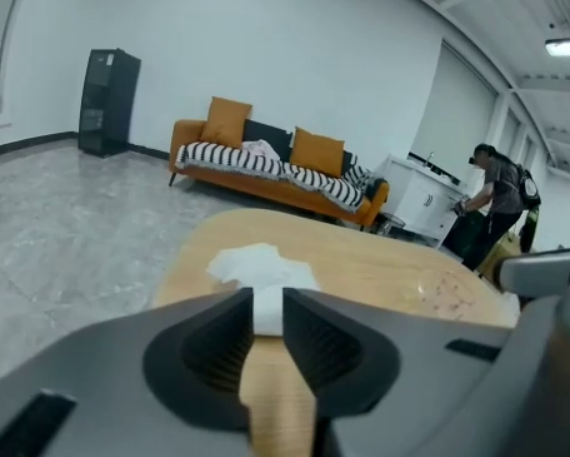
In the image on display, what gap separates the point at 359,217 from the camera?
4.763ft

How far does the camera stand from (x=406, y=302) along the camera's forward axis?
340 millimetres

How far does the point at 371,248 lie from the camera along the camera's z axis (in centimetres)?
49.9

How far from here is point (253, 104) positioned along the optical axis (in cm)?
151.3

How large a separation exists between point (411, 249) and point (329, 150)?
1.286 metres

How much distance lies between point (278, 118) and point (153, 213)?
1.363 m

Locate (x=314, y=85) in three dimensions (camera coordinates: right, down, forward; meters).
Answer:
(0.296, -1.323, 1.458)

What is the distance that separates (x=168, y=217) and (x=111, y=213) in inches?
12.95

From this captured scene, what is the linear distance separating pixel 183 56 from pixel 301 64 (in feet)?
3.808

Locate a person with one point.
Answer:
[494, 204]

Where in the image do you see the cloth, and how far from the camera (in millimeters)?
(261, 271), 225 millimeters

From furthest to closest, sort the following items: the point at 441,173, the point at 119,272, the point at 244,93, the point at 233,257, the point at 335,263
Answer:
the point at 441,173 > the point at 244,93 > the point at 119,272 > the point at 335,263 > the point at 233,257

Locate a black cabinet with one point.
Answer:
(109, 102)

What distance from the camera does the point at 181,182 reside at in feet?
4.716

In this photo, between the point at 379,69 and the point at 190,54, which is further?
the point at 379,69

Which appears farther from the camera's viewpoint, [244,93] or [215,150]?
[244,93]

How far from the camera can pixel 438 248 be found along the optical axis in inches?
84.25

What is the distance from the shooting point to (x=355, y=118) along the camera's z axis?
163.4 centimetres

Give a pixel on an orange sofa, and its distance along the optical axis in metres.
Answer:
(275, 177), 1.239 metres

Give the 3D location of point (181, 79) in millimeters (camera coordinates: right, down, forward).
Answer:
(-991, -1401, 1313)

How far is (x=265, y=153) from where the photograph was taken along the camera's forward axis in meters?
1.468
